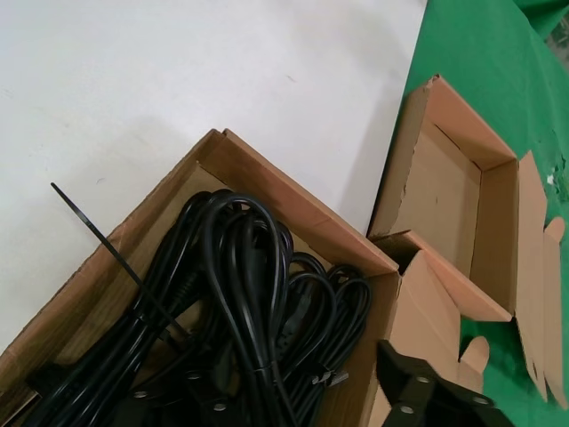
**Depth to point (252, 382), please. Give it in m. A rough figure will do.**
roughly 0.17 metres

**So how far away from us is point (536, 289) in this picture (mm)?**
roughly 481 millimetres

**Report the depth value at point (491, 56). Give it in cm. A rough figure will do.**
roughly 65 centimetres

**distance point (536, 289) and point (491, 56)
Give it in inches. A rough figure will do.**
roughly 17 inches

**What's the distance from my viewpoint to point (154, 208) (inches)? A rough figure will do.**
roughly 9 inches

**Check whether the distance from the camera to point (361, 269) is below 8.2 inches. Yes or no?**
no

